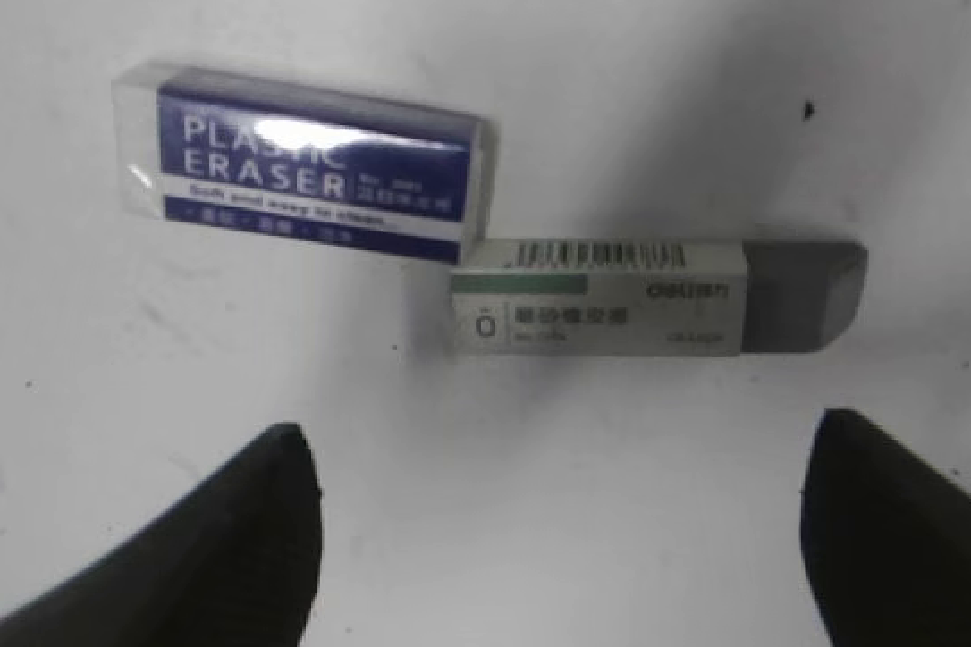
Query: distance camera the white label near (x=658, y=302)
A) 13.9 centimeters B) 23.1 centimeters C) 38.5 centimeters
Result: A)
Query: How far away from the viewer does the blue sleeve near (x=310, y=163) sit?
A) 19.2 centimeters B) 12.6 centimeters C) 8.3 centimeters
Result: B)
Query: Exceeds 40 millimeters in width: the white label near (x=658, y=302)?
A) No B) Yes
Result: A)
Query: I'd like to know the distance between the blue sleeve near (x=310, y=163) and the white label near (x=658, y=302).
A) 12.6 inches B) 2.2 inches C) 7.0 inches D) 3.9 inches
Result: B)
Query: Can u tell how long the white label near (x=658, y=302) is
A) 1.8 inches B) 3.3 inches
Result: A)
